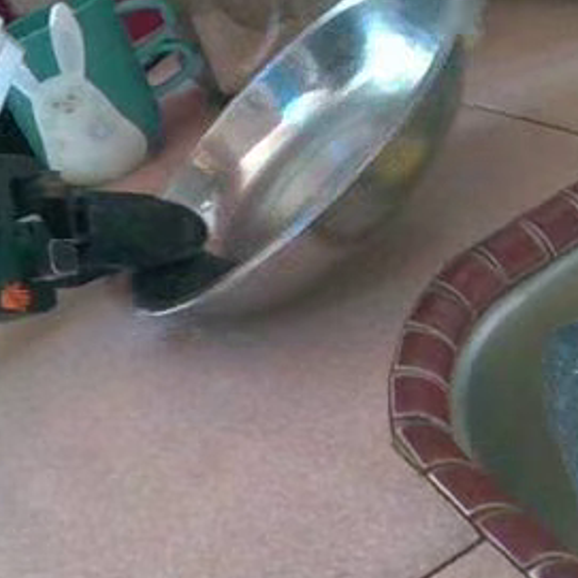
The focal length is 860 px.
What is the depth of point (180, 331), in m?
0.331
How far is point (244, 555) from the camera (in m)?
0.226
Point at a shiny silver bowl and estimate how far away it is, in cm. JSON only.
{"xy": [320, 148], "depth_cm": 36.7}
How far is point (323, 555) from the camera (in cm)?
21.5
